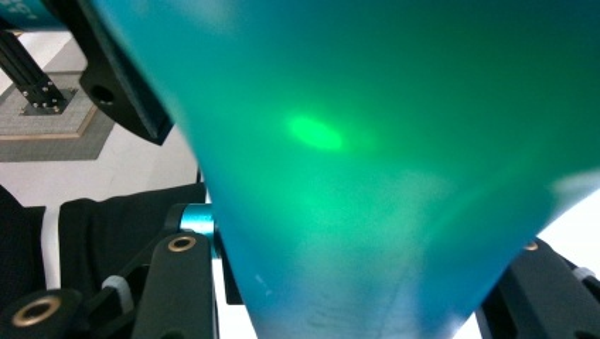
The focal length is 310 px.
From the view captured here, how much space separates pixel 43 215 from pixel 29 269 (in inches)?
2.92

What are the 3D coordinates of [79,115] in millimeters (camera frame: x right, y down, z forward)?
(-1009, -249, 1403)

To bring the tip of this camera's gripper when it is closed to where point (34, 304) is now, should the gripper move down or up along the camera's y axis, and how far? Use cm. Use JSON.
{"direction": "down", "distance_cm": 1.9}

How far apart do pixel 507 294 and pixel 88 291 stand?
1.185 ft

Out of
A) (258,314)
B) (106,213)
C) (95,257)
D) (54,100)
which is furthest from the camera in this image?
(54,100)

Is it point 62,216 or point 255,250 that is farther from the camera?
point 62,216

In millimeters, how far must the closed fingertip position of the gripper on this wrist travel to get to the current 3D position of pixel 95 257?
324

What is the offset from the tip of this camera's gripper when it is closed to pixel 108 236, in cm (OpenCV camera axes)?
(-22.3, 6.9, 23.0)

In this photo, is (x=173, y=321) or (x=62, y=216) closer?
(x=173, y=321)

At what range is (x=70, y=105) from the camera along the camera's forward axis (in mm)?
1450

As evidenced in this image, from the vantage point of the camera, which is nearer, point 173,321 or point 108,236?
point 173,321

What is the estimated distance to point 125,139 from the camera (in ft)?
4.205

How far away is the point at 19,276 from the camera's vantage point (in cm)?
28.3

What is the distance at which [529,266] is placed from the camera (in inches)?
2.67

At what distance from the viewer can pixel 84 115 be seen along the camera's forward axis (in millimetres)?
1403

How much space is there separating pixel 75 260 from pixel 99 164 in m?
1.029

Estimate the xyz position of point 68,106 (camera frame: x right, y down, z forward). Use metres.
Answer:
(-1.094, -0.296, 1.445)

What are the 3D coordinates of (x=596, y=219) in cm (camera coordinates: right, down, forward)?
(23.5, 4.0, 24.3)

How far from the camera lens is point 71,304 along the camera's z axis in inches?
2.26

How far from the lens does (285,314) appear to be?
73mm

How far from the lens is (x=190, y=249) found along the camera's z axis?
73 mm

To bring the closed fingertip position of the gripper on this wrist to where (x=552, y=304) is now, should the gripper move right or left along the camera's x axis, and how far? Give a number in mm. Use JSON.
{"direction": "right", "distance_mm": 40}

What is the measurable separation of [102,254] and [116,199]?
0.081m

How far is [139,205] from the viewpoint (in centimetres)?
37.9

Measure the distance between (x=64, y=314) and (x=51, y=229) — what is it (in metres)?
0.362

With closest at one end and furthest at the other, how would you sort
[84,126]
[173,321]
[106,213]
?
[173,321] < [106,213] < [84,126]
